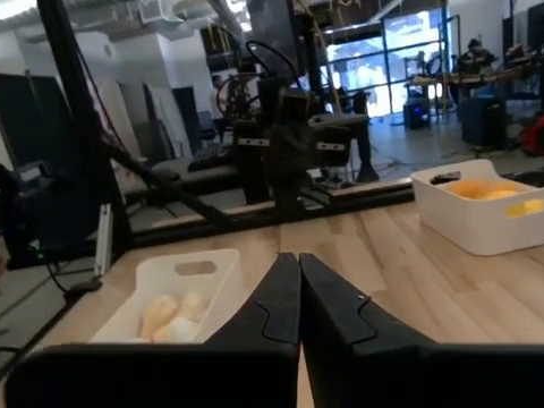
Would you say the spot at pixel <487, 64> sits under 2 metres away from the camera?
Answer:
No
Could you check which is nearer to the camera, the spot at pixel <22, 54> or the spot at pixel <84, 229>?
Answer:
spot at pixel <84, 229>
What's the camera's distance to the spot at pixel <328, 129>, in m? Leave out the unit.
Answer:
0.58
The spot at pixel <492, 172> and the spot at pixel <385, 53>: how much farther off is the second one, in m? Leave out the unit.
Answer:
4.30
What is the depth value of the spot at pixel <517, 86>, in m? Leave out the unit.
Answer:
4.35
